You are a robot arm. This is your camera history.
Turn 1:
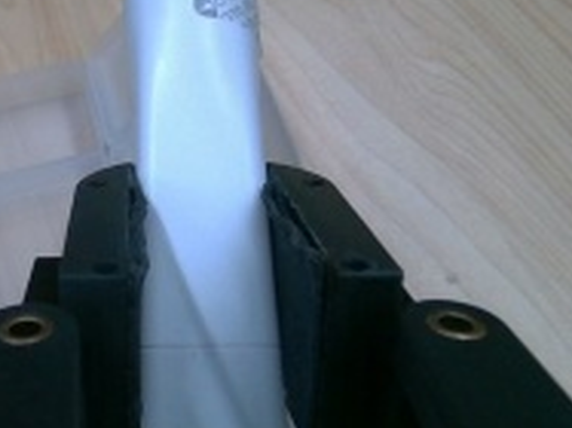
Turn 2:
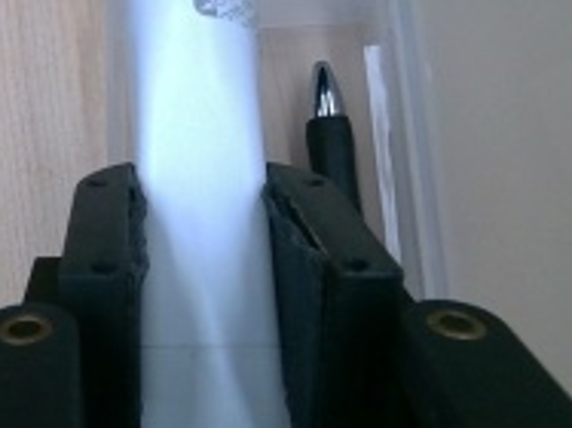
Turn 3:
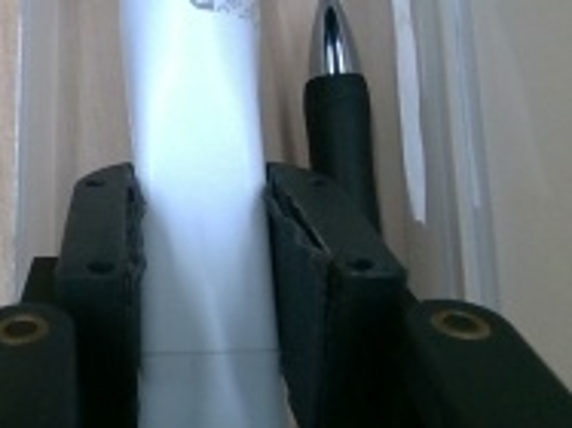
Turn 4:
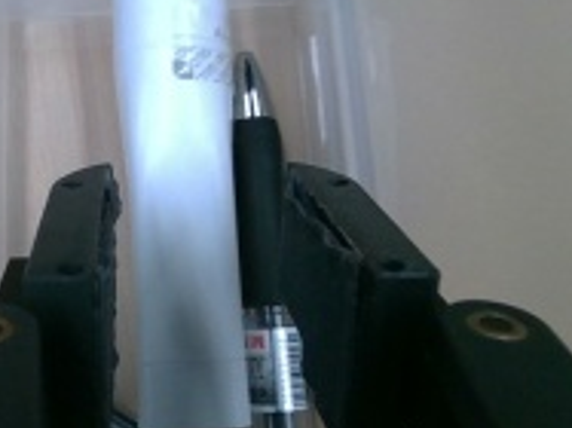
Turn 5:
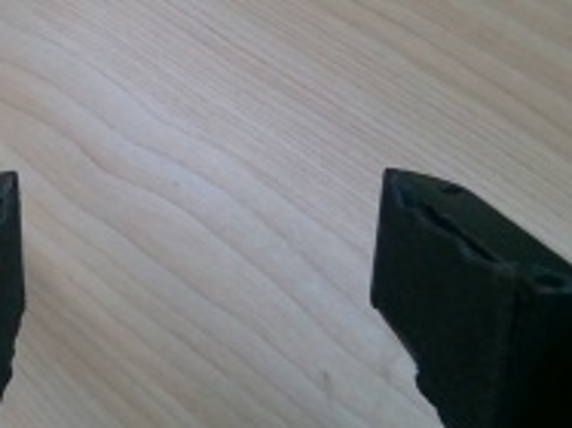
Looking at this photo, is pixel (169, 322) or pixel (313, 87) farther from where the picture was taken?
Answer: Pixel (313, 87)
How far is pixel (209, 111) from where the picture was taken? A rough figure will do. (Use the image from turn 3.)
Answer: Roughly 0.09 m
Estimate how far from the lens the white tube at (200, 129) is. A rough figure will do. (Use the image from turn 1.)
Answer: Roughly 0.10 m
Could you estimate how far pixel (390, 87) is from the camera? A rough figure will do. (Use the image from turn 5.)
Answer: Roughly 0.25 m
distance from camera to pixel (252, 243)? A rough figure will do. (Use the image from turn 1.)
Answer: Roughly 0.10 m
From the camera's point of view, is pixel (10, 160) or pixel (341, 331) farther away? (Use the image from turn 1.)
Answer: Pixel (10, 160)
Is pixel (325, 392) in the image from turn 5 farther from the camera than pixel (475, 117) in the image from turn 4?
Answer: Yep
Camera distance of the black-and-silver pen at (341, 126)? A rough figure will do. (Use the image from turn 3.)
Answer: Roughly 0.12 m
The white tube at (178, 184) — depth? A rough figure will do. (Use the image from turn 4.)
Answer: Roughly 0.13 m
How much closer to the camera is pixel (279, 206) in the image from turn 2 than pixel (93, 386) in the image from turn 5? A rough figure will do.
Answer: 0.09 m
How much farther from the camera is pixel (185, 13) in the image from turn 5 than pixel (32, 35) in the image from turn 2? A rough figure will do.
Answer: 0.07 m
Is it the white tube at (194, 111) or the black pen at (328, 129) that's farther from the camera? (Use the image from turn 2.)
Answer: The black pen
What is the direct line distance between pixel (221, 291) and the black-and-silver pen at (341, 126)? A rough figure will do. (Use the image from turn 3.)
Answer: Roughly 0.04 m
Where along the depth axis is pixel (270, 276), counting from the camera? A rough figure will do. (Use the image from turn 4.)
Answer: Roughly 0.13 m
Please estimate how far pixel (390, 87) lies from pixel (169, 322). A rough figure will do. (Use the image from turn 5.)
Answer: Roughly 0.12 m
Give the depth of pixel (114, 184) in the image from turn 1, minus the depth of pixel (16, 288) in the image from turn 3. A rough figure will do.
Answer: -0.03 m
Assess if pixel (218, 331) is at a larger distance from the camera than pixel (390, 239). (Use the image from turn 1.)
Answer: Nope
